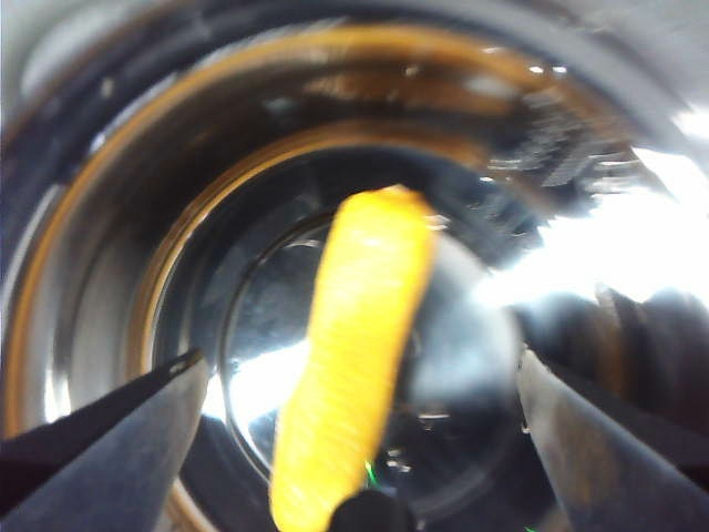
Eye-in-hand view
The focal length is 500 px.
Given the point at (126,71) and the point at (499,222), return the one closer to the camera.
A: the point at (499,222) B: the point at (126,71)

B

In this picture, how far from the camera is the point at (49,360)?
A: 16.7cm B: 58.8cm C: 31.4cm

A

Looking at this photo, would you say the point at (512,423) is nearer to the camera than the corn at (352,367)?
A: Yes B: No

B

The point at (400,256) — depth?
A: 5.1cm B: 9.5cm C: 33.1cm D: 17.7cm

D

From the corn at (352,367), how far is the point at (49,360)?
A: 10.1cm B: 5.1cm

A

Tell me the distance between the camera and the point at (62,167).
A: 11.0cm B: 16.7cm C: 25.2cm

B

Give me the depth of the point at (636,252).
A: 17.2cm B: 10.0cm C: 5.8cm D: 3.4cm

A

